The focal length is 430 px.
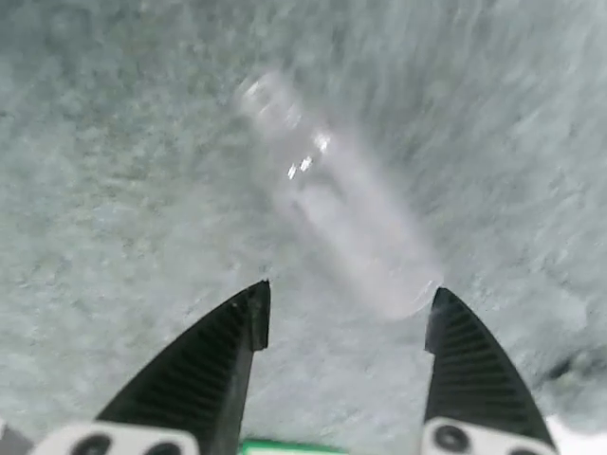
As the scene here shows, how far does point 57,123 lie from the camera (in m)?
0.15

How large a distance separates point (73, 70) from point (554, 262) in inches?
10.44

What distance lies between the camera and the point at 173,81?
0.15 meters

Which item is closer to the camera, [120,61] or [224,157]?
[120,61]

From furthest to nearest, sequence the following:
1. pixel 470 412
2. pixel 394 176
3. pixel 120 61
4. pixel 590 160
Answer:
pixel 590 160
pixel 394 176
pixel 120 61
pixel 470 412

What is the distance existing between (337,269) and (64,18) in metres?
0.15

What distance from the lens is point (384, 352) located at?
0.27m

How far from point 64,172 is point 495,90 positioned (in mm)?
172

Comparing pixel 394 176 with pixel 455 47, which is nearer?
pixel 455 47

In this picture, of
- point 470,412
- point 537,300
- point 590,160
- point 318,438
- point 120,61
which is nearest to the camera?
point 470,412

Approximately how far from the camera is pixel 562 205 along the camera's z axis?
0.23 metres

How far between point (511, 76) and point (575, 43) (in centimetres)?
3.0

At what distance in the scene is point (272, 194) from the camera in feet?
0.60

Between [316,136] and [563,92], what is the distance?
112 mm

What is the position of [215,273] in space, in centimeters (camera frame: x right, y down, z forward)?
(-4.5, 2.1, 20.0)

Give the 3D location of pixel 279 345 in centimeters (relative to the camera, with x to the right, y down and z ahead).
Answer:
(-1.9, 6.7, 24.2)

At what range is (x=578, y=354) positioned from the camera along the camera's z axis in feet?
1.11

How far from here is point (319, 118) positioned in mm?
167

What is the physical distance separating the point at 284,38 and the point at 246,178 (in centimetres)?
5.6

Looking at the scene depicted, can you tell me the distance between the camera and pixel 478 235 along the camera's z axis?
22.8cm

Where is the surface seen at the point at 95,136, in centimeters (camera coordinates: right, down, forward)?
(-7.6, -3.2, 15.1)

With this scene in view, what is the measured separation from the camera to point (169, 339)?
0.22m

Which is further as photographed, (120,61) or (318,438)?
(318,438)
